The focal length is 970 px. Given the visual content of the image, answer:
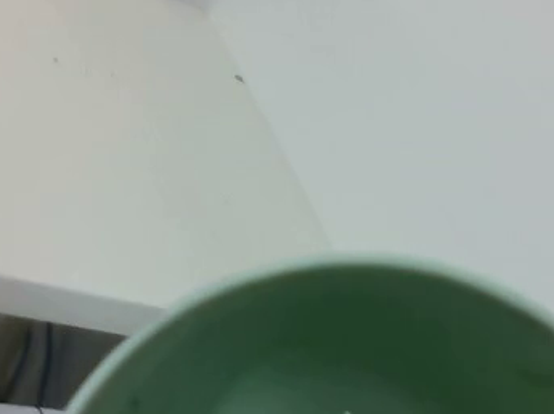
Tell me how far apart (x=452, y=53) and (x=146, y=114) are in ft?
0.908

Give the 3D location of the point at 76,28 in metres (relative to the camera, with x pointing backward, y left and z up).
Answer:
(-0.868, 0.177, 0.158)

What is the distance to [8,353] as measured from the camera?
135.0 cm

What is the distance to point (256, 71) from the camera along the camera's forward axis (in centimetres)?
84.8

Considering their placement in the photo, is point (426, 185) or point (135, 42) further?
point (135, 42)

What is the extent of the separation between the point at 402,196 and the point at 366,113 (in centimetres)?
7.8

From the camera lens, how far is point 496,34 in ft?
2.018

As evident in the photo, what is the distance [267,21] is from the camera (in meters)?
0.842

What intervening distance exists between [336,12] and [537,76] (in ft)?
0.720

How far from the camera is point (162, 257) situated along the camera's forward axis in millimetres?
664

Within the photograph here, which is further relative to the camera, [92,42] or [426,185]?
[92,42]

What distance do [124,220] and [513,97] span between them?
272 millimetres

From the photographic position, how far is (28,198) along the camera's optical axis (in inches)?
25.31

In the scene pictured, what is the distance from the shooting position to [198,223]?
2.353 ft

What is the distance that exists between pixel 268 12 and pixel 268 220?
7.52 inches

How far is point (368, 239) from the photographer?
0.691 meters

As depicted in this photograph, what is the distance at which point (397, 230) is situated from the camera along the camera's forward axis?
0.666 m

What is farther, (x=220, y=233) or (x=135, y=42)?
(x=135, y=42)

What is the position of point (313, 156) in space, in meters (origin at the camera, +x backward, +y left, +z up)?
(-0.760, -0.029, 0.039)

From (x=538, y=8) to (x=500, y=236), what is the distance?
13.6 centimetres

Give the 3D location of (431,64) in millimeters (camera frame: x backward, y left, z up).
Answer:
(-662, -103, 95)
